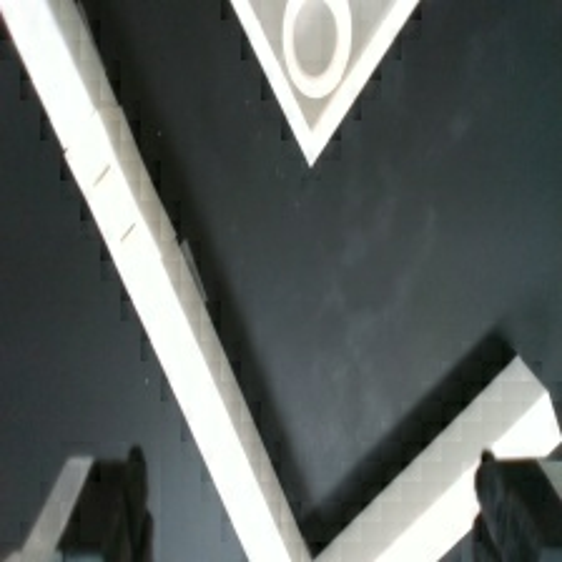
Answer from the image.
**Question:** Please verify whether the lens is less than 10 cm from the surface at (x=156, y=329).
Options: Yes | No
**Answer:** No

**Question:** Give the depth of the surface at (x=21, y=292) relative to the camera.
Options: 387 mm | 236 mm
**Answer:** 236 mm

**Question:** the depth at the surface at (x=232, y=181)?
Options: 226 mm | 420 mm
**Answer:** 226 mm

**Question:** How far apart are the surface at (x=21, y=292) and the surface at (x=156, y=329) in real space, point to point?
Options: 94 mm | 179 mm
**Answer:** 94 mm

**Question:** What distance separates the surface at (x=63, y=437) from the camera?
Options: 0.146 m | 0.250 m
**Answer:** 0.250 m

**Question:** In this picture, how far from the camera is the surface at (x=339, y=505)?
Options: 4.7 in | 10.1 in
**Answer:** 10.1 in

